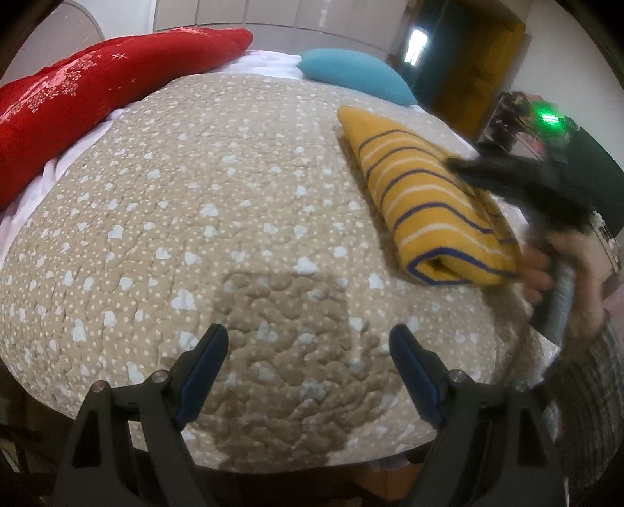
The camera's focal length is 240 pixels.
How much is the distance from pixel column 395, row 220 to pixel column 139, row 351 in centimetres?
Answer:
About 21.3 cm
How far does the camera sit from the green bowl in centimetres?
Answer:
Not found
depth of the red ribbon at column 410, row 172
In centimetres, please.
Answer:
Red ribbon not found
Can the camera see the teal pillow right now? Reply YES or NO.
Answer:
YES
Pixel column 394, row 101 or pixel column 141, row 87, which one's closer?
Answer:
Pixel column 141, row 87
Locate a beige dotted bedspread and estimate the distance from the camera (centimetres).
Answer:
column 218, row 218, 19.8 cm
